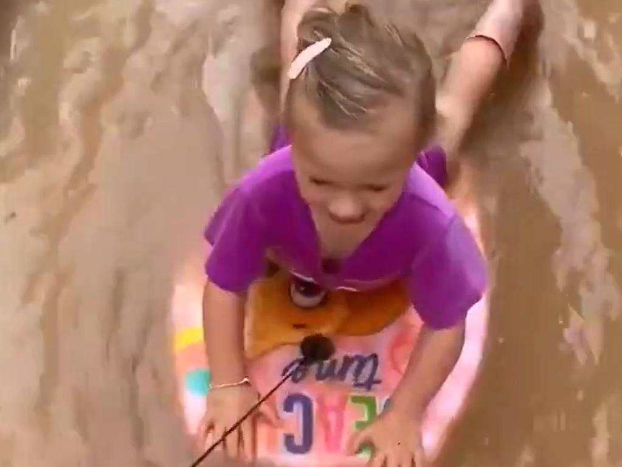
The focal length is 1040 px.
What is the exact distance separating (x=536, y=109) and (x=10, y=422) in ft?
2.00

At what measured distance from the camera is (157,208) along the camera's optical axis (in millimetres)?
1045

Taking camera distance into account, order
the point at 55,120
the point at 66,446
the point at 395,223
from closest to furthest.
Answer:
the point at 395,223
the point at 66,446
the point at 55,120

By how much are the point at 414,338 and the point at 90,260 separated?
0.33m

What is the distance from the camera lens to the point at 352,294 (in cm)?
92

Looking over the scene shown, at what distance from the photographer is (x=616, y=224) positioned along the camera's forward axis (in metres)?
1.03

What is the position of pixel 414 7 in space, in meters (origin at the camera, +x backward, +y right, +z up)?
(-1.15, 0.11, 0.25)

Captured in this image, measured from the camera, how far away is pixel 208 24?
116 cm

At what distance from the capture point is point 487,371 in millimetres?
947

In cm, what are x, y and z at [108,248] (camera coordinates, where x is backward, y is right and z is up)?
(-102, -20, -1)

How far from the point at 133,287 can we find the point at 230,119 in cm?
22

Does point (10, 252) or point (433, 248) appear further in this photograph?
point (10, 252)

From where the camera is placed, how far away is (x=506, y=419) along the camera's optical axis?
0.94 m

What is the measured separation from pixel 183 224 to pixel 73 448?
0.24 m

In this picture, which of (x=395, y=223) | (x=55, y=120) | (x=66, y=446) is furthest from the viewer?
(x=55, y=120)

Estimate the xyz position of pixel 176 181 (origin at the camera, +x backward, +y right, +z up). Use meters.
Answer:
(-1.06, -0.14, 0.05)

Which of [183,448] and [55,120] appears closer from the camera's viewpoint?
[183,448]

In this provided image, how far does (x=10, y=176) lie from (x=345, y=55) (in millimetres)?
539

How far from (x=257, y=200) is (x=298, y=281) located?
13 centimetres

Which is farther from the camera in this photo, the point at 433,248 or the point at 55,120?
the point at 55,120

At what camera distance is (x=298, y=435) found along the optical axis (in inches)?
34.0

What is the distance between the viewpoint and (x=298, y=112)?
25.9 inches

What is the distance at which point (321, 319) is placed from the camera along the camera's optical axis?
90cm
